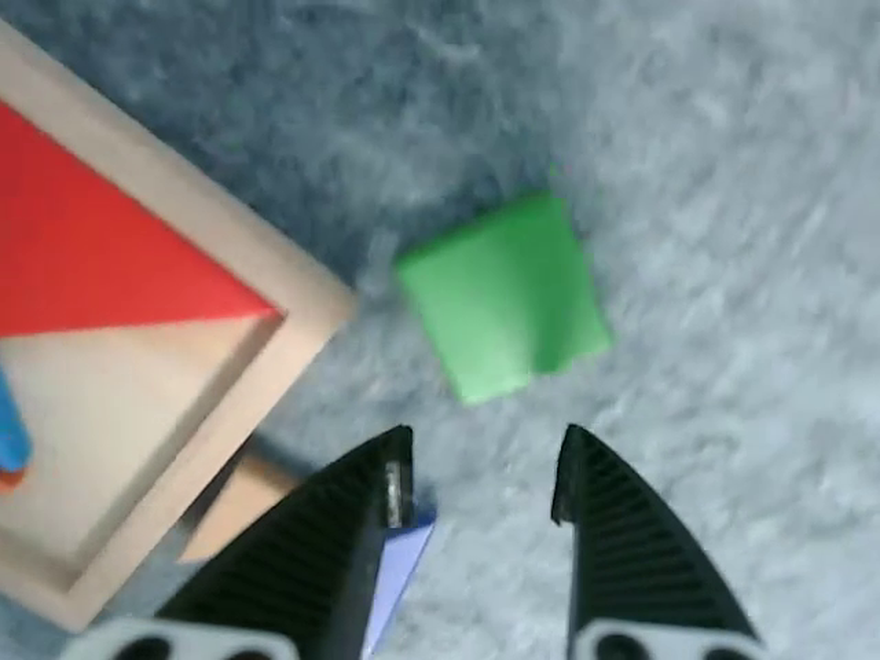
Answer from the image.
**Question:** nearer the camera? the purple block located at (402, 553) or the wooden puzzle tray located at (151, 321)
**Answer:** The wooden puzzle tray

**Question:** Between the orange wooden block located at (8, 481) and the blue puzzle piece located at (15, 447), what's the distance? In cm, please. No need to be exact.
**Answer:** About 1cm

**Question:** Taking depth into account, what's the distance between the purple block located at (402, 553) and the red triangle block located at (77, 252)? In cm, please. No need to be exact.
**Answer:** About 10cm

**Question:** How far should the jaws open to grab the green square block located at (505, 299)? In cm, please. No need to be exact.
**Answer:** About 4cm

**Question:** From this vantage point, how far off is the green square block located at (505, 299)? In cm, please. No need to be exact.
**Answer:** About 13cm

